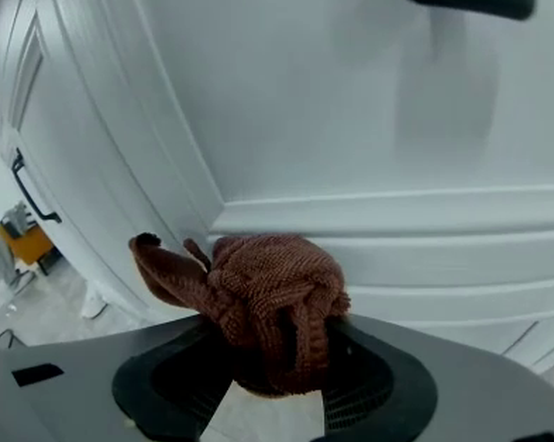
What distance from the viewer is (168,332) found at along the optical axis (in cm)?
7.5

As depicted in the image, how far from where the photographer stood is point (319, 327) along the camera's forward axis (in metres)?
0.088

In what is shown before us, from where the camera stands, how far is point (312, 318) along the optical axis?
0.291 ft

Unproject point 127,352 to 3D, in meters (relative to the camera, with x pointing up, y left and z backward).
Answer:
(-0.046, 0.050, -0.058)

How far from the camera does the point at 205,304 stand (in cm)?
9.4

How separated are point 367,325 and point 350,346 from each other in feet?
0.043

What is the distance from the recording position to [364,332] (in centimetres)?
7.9

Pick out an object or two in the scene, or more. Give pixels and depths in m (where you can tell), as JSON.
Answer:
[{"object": "brown cloth", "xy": [262, 299], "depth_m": 0.088}, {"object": "white cabinet door", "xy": [378, 118]}]

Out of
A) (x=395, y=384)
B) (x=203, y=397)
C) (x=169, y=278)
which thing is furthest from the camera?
(x=169, y=278)

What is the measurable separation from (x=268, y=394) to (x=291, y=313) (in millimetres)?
48

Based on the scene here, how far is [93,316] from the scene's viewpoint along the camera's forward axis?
2.259ft

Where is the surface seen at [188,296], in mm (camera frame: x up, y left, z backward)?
(-38, 44, -98)

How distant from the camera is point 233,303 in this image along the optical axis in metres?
0.089

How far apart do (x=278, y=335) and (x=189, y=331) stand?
0.038m

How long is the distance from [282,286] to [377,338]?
0.144ft

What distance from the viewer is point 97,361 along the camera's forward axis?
51 mm

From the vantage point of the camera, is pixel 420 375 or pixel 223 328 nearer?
pixel 420 375

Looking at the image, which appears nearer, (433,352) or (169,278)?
(433,352)
